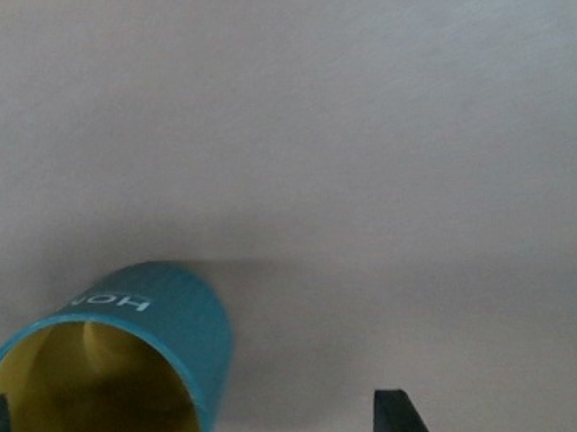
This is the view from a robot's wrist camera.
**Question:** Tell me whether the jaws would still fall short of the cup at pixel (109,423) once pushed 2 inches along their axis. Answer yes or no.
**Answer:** Yes

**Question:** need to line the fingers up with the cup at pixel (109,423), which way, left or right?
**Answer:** Left

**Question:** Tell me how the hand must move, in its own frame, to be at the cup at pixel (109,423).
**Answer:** Left: 1.7 inches / down: 2.5 inches / forward: 4.1 inches

